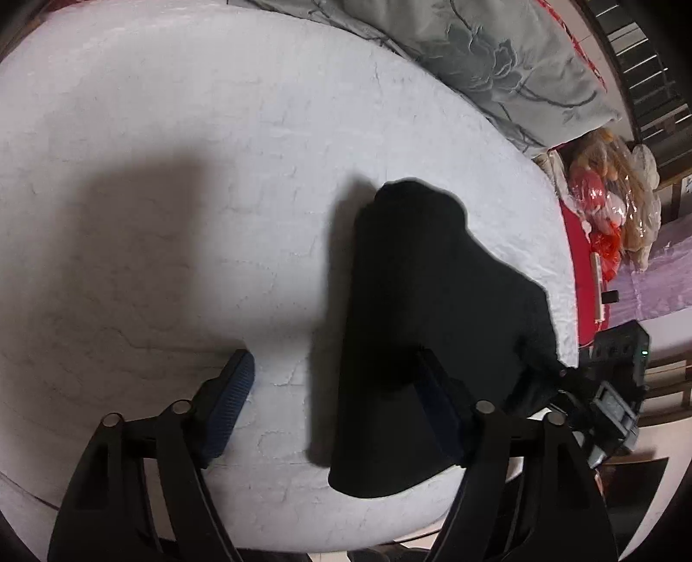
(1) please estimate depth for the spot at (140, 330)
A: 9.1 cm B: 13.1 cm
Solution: A
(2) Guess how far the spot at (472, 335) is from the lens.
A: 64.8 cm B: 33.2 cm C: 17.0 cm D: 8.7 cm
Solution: C
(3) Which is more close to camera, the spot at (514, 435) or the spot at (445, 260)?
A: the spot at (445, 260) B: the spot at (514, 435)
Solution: B
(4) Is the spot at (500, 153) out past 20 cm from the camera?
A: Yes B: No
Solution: A
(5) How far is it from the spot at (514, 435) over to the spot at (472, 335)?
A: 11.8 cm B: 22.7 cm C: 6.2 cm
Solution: A
